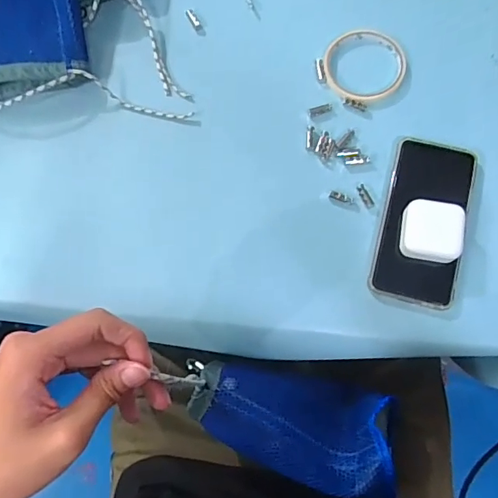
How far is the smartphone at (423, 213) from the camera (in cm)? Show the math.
Edge pixels: (443, 145), (409, 301)
Real size parallel to the image plane: about 15.6 cm
Apparent size = sqrt((443 - 409)^2 + (301 - 145)^2) = 160 px
Focal length: about 480 px
Depth = focal length * real size / apparent size = 480 * 15.6 / 160 = 46.8 cm
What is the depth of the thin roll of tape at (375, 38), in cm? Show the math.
Edge pixels: (323, 67), (407, 67)
Real size parallel to the image plane: about 9.1 cm
Apparent size = 407 - 323 = 84 px
Depth = focal length * real size / apparent size = 480 * 9.1 / 84 = 52.0 cm
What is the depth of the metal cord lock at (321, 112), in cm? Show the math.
Edge pixels: (308, 114), (332, 106)
Real size parallel to the image plane: about 2.7 cm
Apparent size = sqrt((332 - 308)^2 + (114 - 106)^2) = 25 px
Depth = focal length * real size / apparent size = 480 * 2.7 / 25 = 51.8 cm
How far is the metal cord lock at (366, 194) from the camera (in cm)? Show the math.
Edge pixels: (358, 185), (371, 208)
Real size parallel to the image plane: about 2.6 cm
Apparent size = sqrt((371 - 358)^2 + (208 - 185)^2) = 26 px
Depth = focal length * real size / apparent size = 480 * 2.6 / 26 = 48.0 cm
